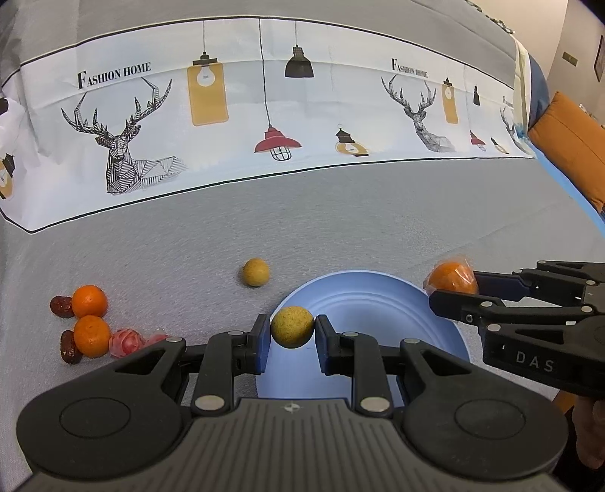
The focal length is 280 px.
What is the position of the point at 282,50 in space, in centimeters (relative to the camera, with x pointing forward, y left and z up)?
(40.7, 2.1, 36.0)

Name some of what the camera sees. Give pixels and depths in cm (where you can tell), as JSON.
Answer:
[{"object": "pink wrapped fruit", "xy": [126, 341], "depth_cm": 19.3}, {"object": "deer-and-lamp printed cloth band", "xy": [264, 106]}, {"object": "small yellow-brown round fruit", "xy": [291, 326], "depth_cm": 14.3}, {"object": "blue plate", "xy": [378, 303], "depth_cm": 27.3}, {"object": "wrapped orange", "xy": [452, 278], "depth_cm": 17.3}]

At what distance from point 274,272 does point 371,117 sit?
1.364ft

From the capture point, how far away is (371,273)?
0.898ft

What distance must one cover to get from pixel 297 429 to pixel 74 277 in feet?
1.030

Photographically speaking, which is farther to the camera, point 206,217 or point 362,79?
point 362,79

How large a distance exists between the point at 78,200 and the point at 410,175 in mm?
551

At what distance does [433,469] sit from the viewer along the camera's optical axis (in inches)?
1.43

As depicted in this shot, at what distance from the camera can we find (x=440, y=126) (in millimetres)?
599

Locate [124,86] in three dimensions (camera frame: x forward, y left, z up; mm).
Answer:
(334, 275, 270)

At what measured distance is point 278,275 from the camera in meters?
0.293

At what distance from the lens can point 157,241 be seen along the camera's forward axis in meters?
0.298

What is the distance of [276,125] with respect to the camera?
17.62 inches

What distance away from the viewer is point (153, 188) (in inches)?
13.87

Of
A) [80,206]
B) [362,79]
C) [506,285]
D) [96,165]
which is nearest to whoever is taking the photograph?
[506,285]

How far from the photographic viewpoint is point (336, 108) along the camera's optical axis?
48.4 centimetres

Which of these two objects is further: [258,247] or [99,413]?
[258,247]

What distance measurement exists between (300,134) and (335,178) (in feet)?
0.378
